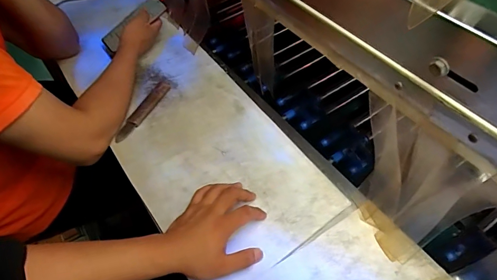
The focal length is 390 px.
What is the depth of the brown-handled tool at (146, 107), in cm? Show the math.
Edge pixels: (168, 81), (115, 142)
Physical size parallel to the image plane ~ 16.1 cm
Size in the image = sqrt((168 - 115)**2 + (142 - 81)**2) = 81 px
Depth = focal length * physical size / size in the image = 390 * 16.1 / 81 = 77.5 cm
